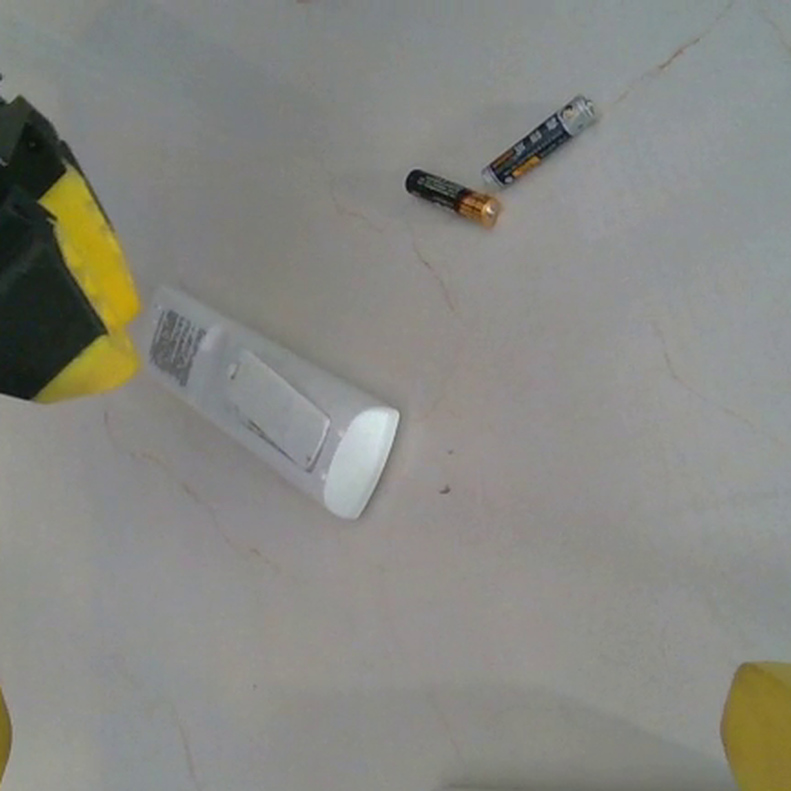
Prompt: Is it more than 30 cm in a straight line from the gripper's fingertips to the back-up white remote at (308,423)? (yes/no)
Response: No.

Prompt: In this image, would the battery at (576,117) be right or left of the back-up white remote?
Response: right

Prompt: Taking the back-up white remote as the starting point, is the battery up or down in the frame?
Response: up

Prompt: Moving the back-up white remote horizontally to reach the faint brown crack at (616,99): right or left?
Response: right

